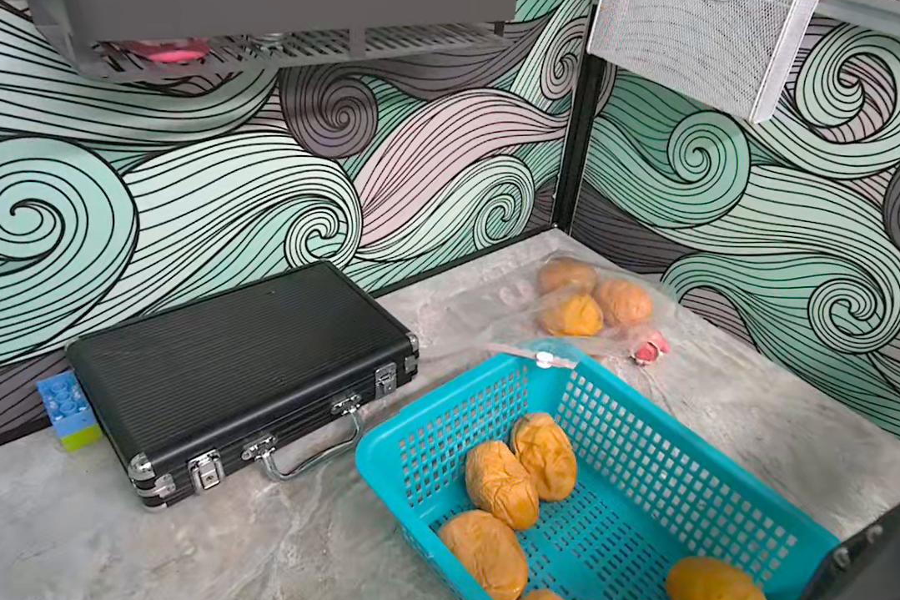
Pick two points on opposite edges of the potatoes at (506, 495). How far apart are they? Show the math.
Physical size: about 8.7 cm
Edges: (473, 449), (529, 528)
Size in pixels = sqrt((529 - 473)^2 + (528 - 449)^2) = 97 px
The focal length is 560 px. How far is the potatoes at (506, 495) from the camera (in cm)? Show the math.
Distance from the camera = focal length * physical size / size in pixels = 560 * 8.7 / 97 = 50.2 cm
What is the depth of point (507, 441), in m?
0.618
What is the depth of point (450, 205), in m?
0.859
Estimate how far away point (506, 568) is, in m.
0.467
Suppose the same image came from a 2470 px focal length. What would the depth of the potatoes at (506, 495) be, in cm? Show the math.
Distance from the camera = focal length * physical size / size in pixels = 2470 * 8.7 / 97 = 221.5 cm
